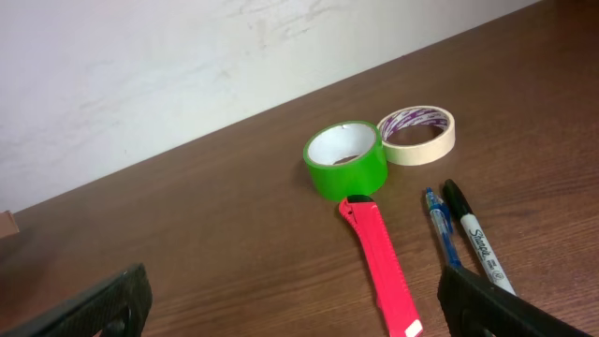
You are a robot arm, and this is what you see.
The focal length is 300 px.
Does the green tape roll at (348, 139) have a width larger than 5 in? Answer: No
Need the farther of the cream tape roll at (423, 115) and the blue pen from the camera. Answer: The cream tape roll
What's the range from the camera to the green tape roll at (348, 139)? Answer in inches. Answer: About 14.9 in
